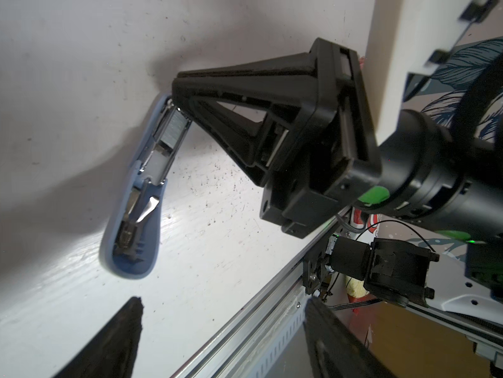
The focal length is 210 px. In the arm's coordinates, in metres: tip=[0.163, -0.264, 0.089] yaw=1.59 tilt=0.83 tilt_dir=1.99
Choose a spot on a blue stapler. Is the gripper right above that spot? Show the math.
Blue stapler: pixel (133, 210)
Going straight down, the gripper lands at: (139, 249)
Error right in the image ≈ -0.009 m
Error up in the image ≈ 0.032 m
Image right, in the arm's axes = (cos(yaw), sin(yaw)) = (cos(1.59), sin(1.59)) = (-0.019, 1.000)
Image up, in the arm's axes = (-sin(yaw), cos(yaw)) = (-1.000, -0.019)
Move = error right × image right + error up × image up = -0.009 × (-0.019, 1.000) + 0.032 × (-1.000, -0.019) = (-0.032, -0.010) m
New position = tip + move = (0.163, -0.264) + (-0.032, -0.010) = (0.131, -0.274) m
Distance to move = √((-0.032)² + (-0.010)²) = 0.034 m
Lined up (within 0.02 m)? 0.034 ≥ 0.02, so no
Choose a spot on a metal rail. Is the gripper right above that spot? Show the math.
Metal rail: pixel (248, 328)
Going straight down, the gripper lands at: (139, 249)
Error right in the image ≈ 0.127 m
Error up in the image ≈ -0.139 m
Image right, in the arm's axes = (cos(yaw), sin(yaw)) = (cos(1.59), sin(1.59)) = (-0.019, 1.000)
Image up, in the arm's axes = (-sin(yaw), cos(yaw)) = (-1.000, -0.019)
Move = error right × image right + error up × image up = 0.127 × (-0.019, 1.000) + (-0.139) × (-1.000, -0.019) = (0.137, 0.130) m
New position = tip + move = (0.163, -0.264) + (0.137, 0.130) = (0.300, -0.134) m
Distance to move = √(0.137² + 0.130²) = 0.189 m
Lined up (within 0.02 m)? 0.189 ≥ 0.02, so no
